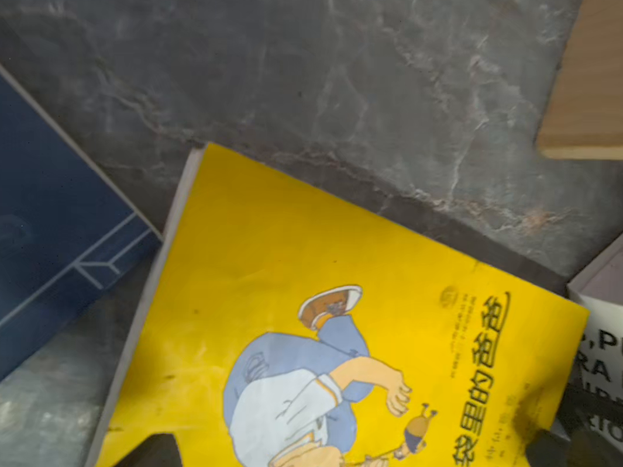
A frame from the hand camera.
Which of the two, the spot at pixel (108, 91) or the spot at pixel (537, 241), is further from the camera?
Answer: spot at pixel (537, 241)
What's the z-distance of the spot at pixel (177, 299) from the camera? Answer in mm. Leave out the unit.
Answer: 118
For the spot at pixel (478, 279) and the spot at pixel (274, 360), which is farther from the camera?
Answer: spot at pixel (478, 279)
If you stretched a string from the spot at pixel (6, 45) straight to the spot at pixel (169, 246), how long would it be? Answer in mm. Leave out the unit.
Answer: 60
Can you tell how far the spot at pixel (6, 45) is from the camera? Answer in mm. Leave out the unit.
Answer: 110
Let me know whether the spot at pixel (169, 246) is farther from the camera than 270 millimeters. Return a boolean.
Answer: false
I'm wondering how far the spot at pixel (274, 360) is from the spot at pixel (478, 279). Answer in mm. Leave out the unit.
Answer: 90
